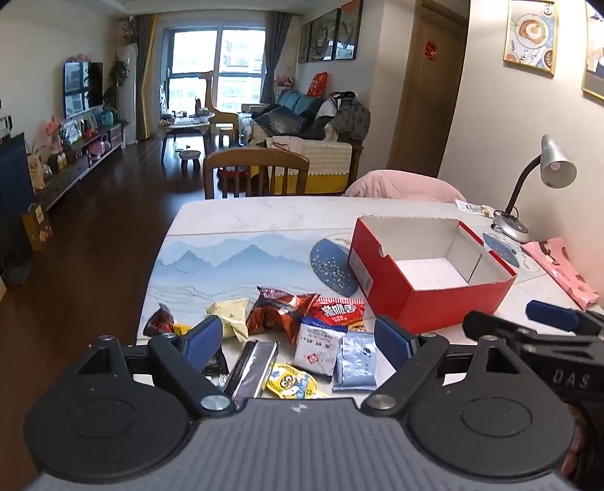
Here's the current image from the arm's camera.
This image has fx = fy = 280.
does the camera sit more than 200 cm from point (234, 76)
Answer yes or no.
yes

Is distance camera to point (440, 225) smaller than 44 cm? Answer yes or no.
no

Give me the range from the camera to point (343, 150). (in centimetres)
around 217.3 cm

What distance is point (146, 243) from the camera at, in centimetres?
around 180.2 cm

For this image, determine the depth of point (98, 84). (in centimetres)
around 272.6 cm

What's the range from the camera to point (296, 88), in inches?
around 157.7 in

